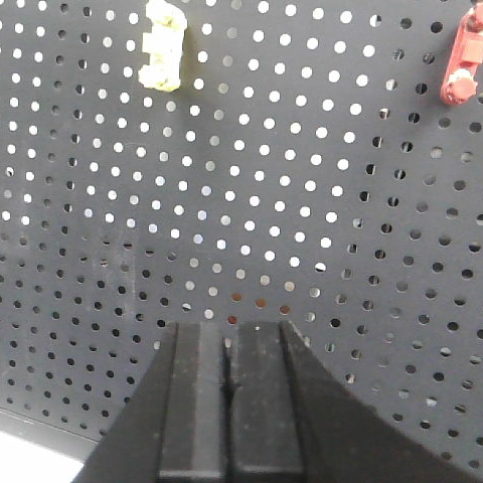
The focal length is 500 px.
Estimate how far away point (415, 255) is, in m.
0.295
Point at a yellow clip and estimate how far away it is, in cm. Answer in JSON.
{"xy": [162, 45], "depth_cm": 28.4}
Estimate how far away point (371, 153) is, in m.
0.292
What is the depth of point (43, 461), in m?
0.377
